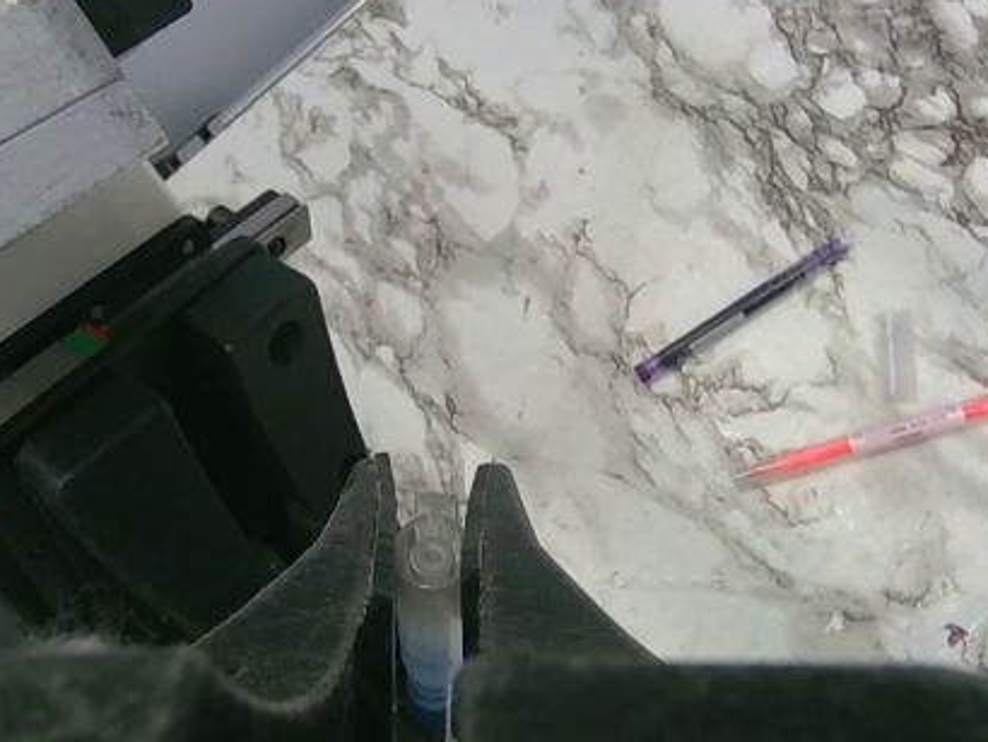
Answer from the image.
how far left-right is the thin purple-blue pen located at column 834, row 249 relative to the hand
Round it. 18 cm to the right.
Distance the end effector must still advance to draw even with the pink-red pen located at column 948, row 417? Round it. Approx. 16 cm.
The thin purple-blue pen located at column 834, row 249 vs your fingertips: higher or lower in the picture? Higher.
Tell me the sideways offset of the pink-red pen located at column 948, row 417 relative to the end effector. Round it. 20 cm to the right.
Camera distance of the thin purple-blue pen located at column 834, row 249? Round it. Approx. 46 cm.
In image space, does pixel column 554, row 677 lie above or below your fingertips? Below.
